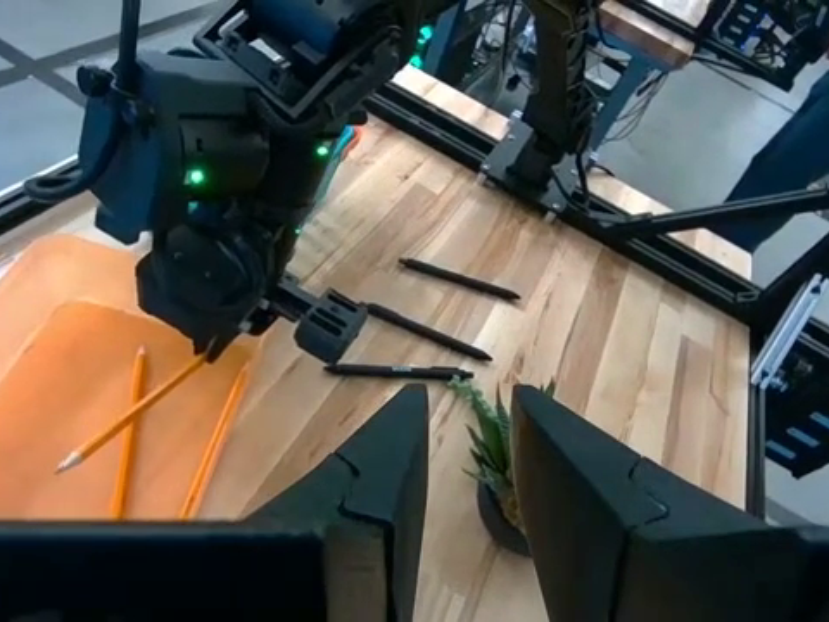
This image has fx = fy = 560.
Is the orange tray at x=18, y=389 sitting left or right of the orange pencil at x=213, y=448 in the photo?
left
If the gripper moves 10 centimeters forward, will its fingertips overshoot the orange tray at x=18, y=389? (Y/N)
N.
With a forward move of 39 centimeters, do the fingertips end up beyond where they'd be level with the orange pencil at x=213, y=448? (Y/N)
Y.
